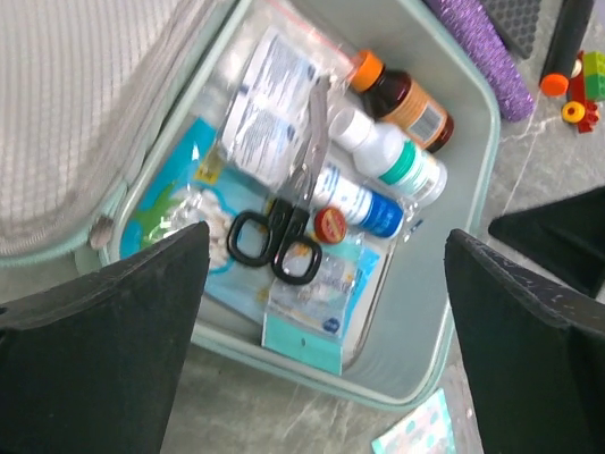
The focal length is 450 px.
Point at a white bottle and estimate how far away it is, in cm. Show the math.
Location: (386, 156)
Opposite edges: (375, 177), (401, 130)
Size in the image = √((401 - 375)² + (177 - 130)²) = 54 px
True size ≈ 4.0 cm
Distance = focal length · true size / size in the image = 450 · 4.0 / 54 = 33.3 cm
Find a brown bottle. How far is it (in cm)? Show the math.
Location: (394, 99)
Opposite edges: (387, 122), (413, 80)
Size in the image = √((413 - 387)² + (122 - 80)²) = 49 px
True size ≈ 3.8 cm
Distance = focal length · true size / size in the image = 450 · 3.8 / 49 = 34.9 cm
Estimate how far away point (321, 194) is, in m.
0.305
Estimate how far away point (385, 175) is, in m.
0.337
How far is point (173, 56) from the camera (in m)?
0.188
